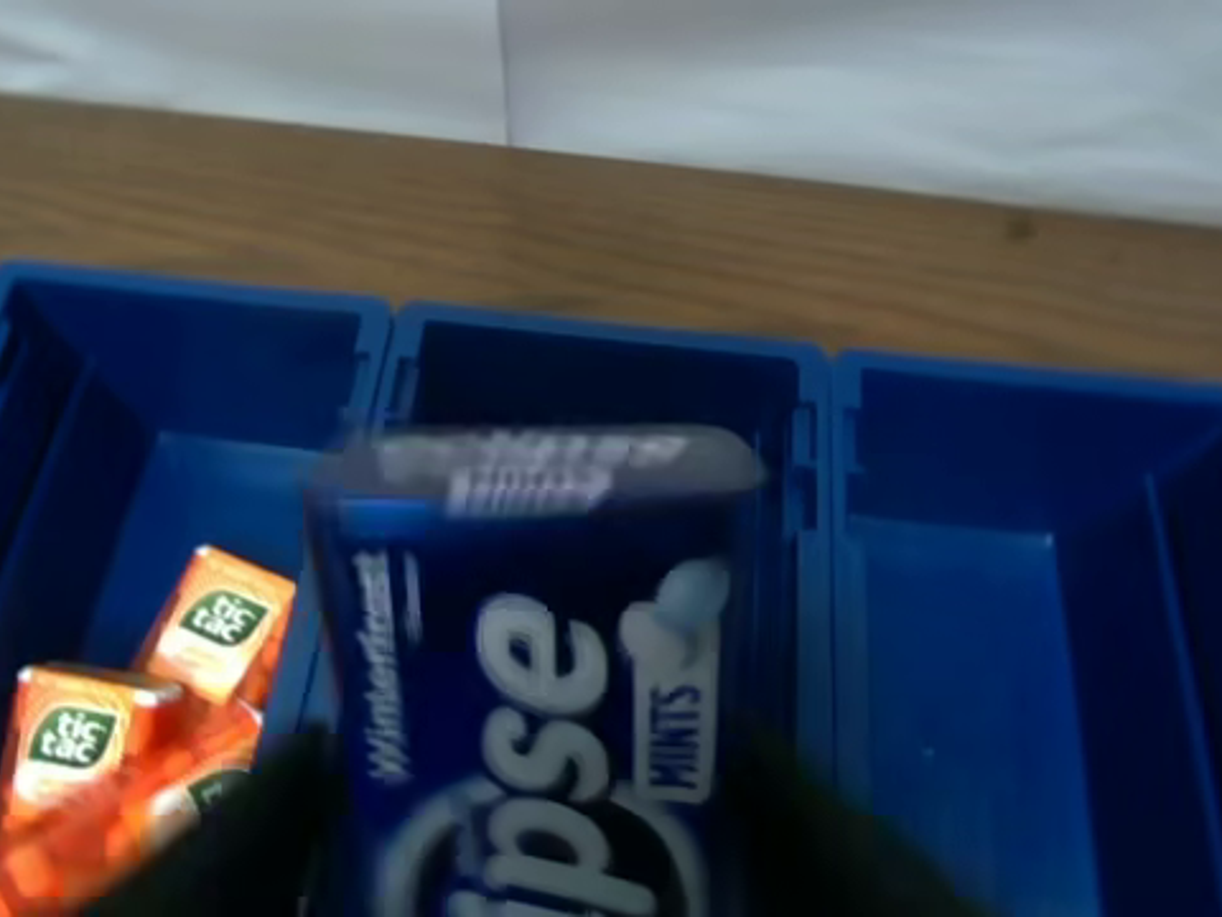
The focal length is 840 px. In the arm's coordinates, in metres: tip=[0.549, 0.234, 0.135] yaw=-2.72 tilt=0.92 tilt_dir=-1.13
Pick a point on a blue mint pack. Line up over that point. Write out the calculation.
Blue mint pack: pixel (535, 689)
Where the gripper would land: (545, 722)
Error right in the image ≈ 0.000 m
Error up in the image ≈ 0.000 m
Image right, in the arm's axes = (cos(yaw), sin(yaw)) = (cos(-2.72), sin(-2.72)) = (-0.912, -0.409)
Image up, in the arm's axes = (-sin(yaw), cos(yaw)) = (0.409, -0.912)
Move = error right * image right + error up * image up = 0.000 * (-0.912, -0.409) + 0.000 * (0.409, -0.912) = (0.000, 0.000) m
Goal = tip + move = (0.549, 0.234) + (0.000, 0.000) = (0.549, 0.234) m
Distance to move = sqrt(0.000^2 + 0.000^2) = 0.000 m
Lined up before moving (within 0.02 m)? 0.000 < 0.02, so yes
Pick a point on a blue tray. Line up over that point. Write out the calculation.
Blue tray: pixel (194, 296)
Where the gripper would land: (545, 722)
Error right in the image ≈ -0.088 m
Error up in the image ≈ 0.104 m
Image right, in the arm's axes = (cos(yaw), sin(yaw)) = (cos(-2.72), sin(-2.72)) = (-0.912, -0.409)
Image up, in the arm's axes = (-sin(yaw), cos(yaw)) = (0.409, -0.912)
Move = error right * image right + error up * image up = -0.088 * (-0.912, -0.409) + 0.104 * (0.409, -0.912) = (0.123, -0.059) m
Goal = tip + move = (0.549, 0.234) + (0.123, -0.059) = (0.672, 0.175) m
Distance to move = sqrt(0.123^2 + (-0.059)^2) = 0.136 m
Lined up before moving (within 0.02 m)? 0.136 >= 0.02, so no
